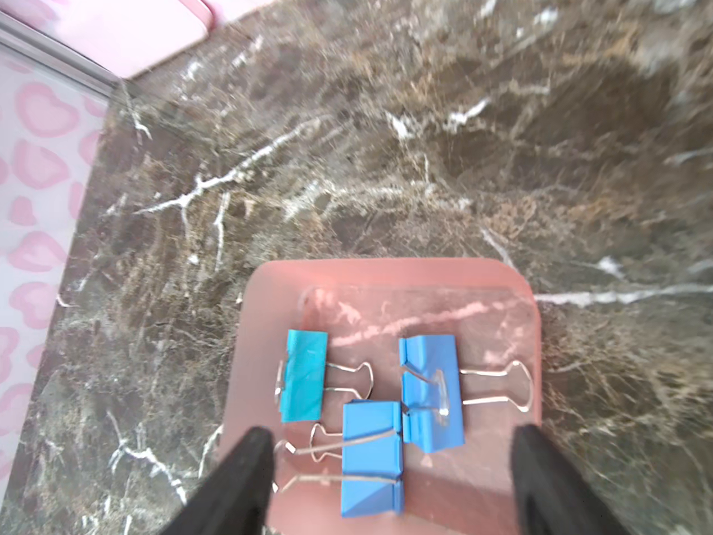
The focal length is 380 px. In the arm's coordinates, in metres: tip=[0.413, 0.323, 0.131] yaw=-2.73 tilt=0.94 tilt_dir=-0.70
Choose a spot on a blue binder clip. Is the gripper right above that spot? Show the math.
Blue binder clip: pixel (434, 402)
Going straight down, the gripper lands at: (511, 415)
Gap right in the image ≈ -0.033 m
Gap up in the image ≈ 0.006 m
Image right, in the arm's axes = (cos(yaw), sin(yaw)) = (cos(-2.73), sin(-2.73)) = (-0.916, -0.400)
Image up, in the arm's axes = (-sin(yaw), cos(yaw)) = (0.400, -0.916)
Move = gap right × image right + gap up × image up = -0.033 × (-0.916, -0.400) + 0.006 × (0.400, -0.916) = (0.033, 0.008) m
Target = tip + move = (0.413, 0.323) + (0.033, 0.008) = (0.446, 0.331) m
Distance to move = √(0.033² + 0.008²) = 0.034 m
Lined up (within 0.02 m)? 0.034 ≥ 0.02, so no
